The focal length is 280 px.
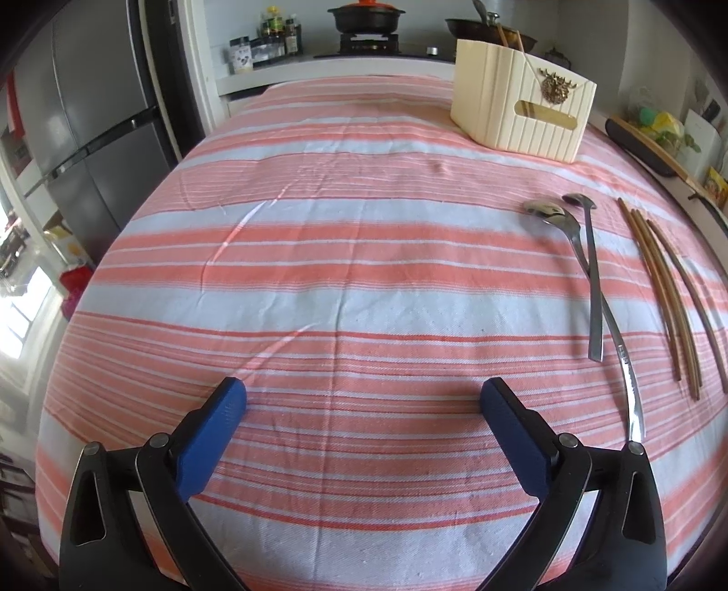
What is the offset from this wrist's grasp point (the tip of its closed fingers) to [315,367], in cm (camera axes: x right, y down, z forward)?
(-1.9, -0.6, -1.3)

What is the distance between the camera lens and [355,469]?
0.091m

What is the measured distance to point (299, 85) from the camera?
19.02 inches

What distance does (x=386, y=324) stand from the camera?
130 mm

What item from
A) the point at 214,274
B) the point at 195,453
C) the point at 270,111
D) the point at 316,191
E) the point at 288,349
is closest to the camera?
the point at 195,453

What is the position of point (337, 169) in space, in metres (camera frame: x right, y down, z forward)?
(-0.020, -0.111, 0.219)

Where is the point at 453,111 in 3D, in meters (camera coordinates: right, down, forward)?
(0.125, -0.258, 0.304)

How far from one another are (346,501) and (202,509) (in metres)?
0.060

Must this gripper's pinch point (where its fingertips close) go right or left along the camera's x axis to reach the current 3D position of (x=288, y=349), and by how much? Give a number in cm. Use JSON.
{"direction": "left", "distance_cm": 3.3}

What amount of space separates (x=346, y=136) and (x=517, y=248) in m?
0.209

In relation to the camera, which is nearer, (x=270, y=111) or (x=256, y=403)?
(x=256, y=403)

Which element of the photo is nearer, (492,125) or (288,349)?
(288,349)

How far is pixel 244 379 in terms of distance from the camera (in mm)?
114

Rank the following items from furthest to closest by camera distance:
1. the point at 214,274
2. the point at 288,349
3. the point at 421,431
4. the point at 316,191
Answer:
the point at 316,191
the point at 214,274
the point at 288,349
the point at 421,431

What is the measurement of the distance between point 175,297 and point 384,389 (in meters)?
0.130

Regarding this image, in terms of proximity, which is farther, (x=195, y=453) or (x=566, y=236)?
(x=566, y=236)

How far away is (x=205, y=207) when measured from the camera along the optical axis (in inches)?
7.66

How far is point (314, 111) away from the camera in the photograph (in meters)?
0.329

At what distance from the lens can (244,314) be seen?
0.135 m

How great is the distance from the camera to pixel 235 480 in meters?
0.085

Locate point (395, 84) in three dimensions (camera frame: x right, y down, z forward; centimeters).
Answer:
(7.1, -45.7, 46.0)

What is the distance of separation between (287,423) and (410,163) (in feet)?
0.725

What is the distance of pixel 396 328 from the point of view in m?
0.129

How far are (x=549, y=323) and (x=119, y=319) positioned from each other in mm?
258

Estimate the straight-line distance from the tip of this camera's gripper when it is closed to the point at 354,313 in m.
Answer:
0.029

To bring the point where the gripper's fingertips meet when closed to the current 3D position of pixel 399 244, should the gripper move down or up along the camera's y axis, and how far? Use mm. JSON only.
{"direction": "up", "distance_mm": 68}
